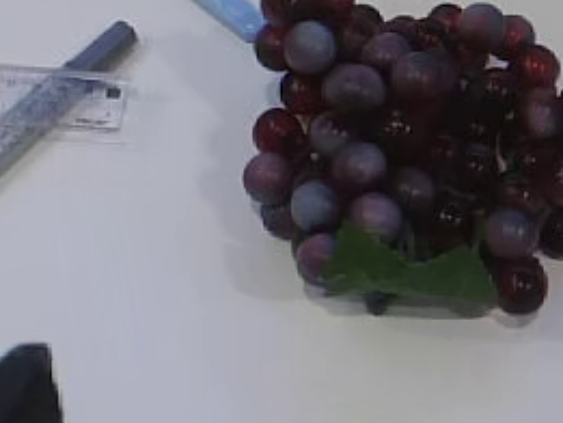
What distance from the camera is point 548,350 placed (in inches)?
14.61

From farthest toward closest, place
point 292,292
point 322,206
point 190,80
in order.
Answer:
point 190,80 → point 292,292 → point 322,206

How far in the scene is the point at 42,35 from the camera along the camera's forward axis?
452 millimetres

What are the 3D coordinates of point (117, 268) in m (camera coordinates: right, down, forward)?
(-0.059, 0.020, 0.388)

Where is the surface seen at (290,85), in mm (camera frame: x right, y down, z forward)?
(3, -45, 378)

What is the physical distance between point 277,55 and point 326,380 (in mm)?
115

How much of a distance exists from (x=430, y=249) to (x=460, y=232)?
1.2 centimetres

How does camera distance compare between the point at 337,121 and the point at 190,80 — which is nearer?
the point at 337,121

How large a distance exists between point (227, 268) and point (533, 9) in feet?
0.617

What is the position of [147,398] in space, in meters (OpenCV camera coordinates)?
(-0.044, 0.062, 0.361)

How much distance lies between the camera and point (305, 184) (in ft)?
1.165

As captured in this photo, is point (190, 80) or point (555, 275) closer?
point (555, 275)

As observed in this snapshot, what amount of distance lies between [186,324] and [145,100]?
0.104 metres

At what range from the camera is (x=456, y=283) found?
0.346 metres

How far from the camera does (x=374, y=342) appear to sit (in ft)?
1.221

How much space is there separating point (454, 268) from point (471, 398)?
0.046 m

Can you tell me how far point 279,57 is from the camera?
1.231 ft

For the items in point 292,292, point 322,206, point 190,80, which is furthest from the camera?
point 190,80

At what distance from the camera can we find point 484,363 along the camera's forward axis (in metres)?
0.368

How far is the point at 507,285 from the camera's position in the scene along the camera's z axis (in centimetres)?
35.3

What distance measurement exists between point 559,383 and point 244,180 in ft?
0.426

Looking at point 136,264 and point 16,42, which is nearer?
point 136,264

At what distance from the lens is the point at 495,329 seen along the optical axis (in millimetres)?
375
